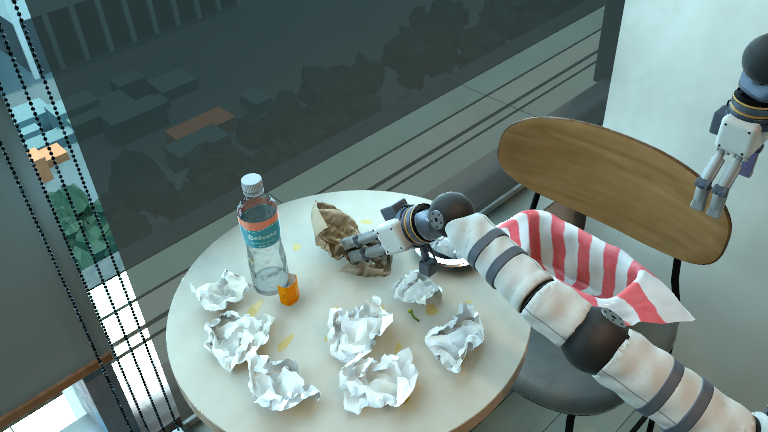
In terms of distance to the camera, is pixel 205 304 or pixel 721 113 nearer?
pixel 721 113

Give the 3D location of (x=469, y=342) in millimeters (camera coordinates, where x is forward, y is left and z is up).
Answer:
(1101, -132, -196)

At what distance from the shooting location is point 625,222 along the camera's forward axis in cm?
162.5

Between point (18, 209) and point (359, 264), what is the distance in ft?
1.765

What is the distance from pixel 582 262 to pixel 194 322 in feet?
3.020

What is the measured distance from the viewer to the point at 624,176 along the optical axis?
1.595m

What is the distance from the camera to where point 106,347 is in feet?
4.252

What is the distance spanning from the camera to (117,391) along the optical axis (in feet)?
4.659

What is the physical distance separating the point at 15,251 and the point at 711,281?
170.8cm

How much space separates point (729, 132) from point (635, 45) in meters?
0.840

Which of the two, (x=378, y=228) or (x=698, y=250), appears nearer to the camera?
(x=378, y=228)

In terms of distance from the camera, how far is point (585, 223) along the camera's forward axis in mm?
2201

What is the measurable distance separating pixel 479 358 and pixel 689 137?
104.2 centimetres

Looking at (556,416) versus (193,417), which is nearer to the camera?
(193,417)

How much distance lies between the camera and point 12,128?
3.286 feet

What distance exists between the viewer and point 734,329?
6.483 feet

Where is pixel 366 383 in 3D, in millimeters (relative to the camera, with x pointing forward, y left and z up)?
(1040, 26, -245)

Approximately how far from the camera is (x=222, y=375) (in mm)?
1072

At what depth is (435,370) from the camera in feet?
3.487

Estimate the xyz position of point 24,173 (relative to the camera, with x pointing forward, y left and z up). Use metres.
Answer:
(1.043, 0.528, 0.062)

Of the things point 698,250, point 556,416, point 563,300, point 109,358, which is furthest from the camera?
point 556,416

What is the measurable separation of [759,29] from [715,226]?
462mm

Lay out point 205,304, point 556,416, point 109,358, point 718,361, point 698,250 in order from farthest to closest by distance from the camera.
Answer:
1. point 556,416
2. point 718,361
3. point 698,250
4. point 109,358
5. point 205,304
